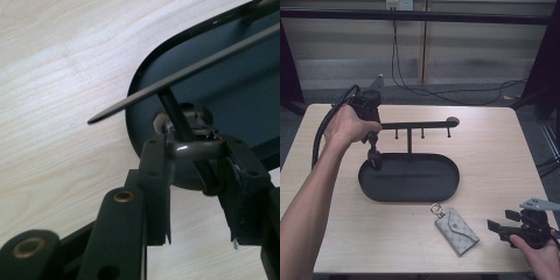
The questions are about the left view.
What is the distance between the camera and the point at [138, 105]? around 26 cm
What's the depth to the point at [140, 220]? around 6 cm
distance from camera to the point at [146, 49]? around 25 cm
How far does the point at [140, 220] sit from the point at [61, 159]? around 23 cm
What distance separates the point at [138, 105] from the point at [91, 43]? around 7 cm
Estimate the distance that separates the point at [81, 213] and the point at [277, 184]. around 22 cm
